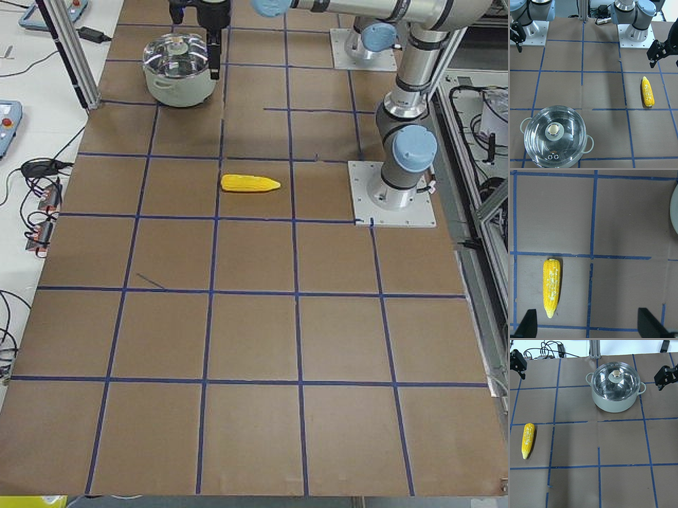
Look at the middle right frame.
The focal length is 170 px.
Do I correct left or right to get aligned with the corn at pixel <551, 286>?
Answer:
left
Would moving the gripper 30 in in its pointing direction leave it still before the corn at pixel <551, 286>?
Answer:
no
